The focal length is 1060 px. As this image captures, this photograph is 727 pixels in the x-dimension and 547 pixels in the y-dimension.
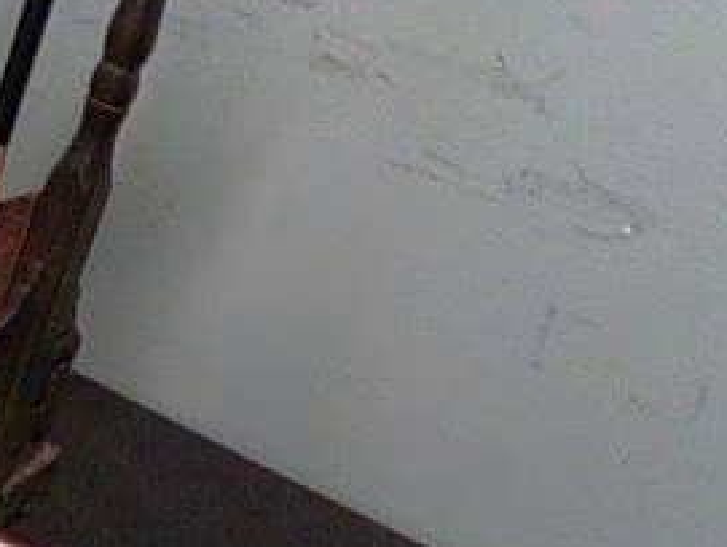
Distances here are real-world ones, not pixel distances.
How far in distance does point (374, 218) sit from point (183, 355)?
0.324ft

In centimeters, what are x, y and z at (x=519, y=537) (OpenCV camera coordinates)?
(6.2, 10.7, 43.5)

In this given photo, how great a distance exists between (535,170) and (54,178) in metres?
0.19

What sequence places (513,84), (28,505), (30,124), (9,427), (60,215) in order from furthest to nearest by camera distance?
(30,124), (513,84), (28,505), (9,427), (60,215)

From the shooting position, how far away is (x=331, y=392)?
0.43 metres

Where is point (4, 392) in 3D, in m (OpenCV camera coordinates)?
(-0.100, 0.033, 0.284)

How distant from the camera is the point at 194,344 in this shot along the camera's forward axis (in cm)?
43.2

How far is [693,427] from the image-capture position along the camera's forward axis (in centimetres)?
41.4

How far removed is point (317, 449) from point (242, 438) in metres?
0.03

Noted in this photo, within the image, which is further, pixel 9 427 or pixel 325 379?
pixel 325 379

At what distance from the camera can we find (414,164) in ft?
1.32

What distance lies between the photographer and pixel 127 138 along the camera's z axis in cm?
41.3

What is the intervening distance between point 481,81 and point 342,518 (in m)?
0.18

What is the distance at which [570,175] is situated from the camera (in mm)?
395

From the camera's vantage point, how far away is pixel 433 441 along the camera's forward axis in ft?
1.41

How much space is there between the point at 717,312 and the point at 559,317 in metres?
0.06

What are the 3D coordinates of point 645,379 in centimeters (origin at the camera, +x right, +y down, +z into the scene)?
(10.4, 4.0, 41.2)

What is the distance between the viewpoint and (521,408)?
16.56 inches

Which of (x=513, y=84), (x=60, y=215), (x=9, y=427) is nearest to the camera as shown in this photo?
(x=60, y=215)

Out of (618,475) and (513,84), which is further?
(618,475)

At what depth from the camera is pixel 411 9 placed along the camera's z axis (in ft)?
1.27

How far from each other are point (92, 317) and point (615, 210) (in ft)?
0.69
